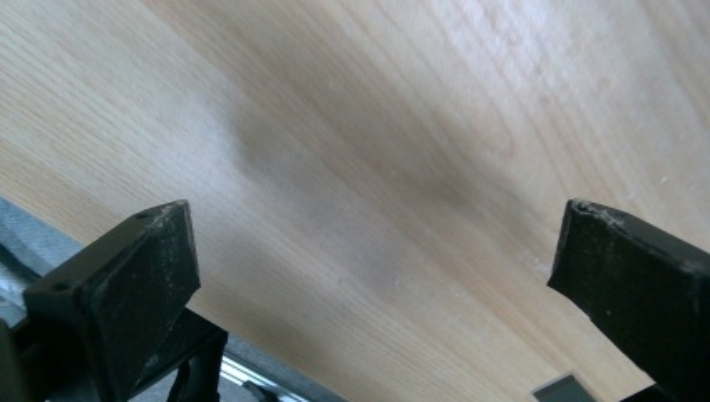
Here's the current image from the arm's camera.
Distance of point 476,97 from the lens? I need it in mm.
106
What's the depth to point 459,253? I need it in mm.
131
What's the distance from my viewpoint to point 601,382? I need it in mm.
167
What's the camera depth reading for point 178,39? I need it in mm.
97
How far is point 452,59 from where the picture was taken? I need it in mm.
101
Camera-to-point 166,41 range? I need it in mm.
97
